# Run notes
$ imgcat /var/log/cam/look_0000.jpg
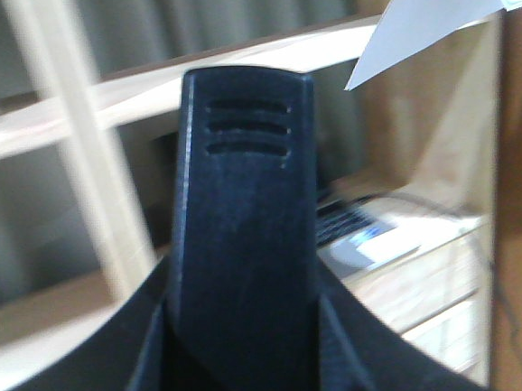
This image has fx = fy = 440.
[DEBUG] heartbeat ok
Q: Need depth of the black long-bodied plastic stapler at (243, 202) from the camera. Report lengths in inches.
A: approx. 3.9 inches
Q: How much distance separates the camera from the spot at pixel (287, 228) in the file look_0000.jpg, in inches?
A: approx. 3.9 inches
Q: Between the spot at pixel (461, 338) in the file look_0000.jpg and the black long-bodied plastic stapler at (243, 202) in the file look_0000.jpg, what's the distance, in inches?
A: approx. 36.4 inches
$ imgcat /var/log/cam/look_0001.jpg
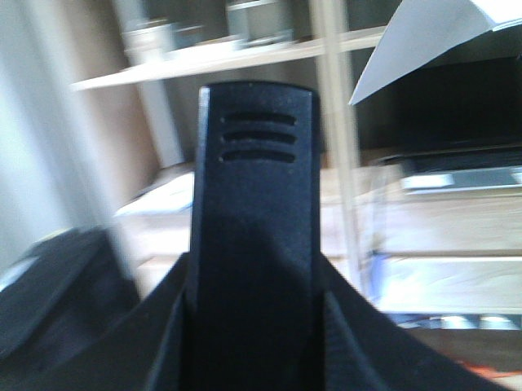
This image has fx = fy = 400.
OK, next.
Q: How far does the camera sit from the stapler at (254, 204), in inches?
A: approx. 3.8 inches
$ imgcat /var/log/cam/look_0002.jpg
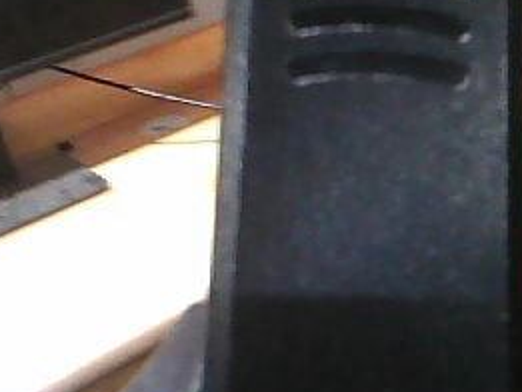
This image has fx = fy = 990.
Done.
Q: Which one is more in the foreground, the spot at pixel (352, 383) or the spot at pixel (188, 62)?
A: the spot at pixel (352, 383)
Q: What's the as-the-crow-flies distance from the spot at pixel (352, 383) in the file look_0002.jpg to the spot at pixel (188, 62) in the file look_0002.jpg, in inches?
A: approx. 54.9 inches
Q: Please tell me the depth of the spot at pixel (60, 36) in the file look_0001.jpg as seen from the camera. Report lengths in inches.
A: approx. 33.1 inches
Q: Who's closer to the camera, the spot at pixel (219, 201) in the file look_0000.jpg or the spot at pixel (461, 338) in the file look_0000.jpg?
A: the spot at pixel (219, 201) in the file look_0000.jpg
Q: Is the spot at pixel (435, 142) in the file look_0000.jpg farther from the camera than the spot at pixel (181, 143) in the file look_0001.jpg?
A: no
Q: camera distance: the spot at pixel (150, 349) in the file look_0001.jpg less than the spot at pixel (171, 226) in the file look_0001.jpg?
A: yes
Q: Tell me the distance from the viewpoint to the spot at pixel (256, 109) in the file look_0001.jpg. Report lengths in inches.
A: approx. 4.0 inches
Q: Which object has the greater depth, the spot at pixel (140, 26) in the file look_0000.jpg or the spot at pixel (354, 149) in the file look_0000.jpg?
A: the spot at pixel (354, 149) in the file look_0000.jpg
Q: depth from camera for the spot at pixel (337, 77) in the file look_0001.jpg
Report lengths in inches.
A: approx. 32.2 inches
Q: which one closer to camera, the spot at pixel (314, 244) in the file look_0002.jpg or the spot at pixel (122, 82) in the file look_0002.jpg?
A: the spot at pixel (314, 244) in the file look_0002.jpg
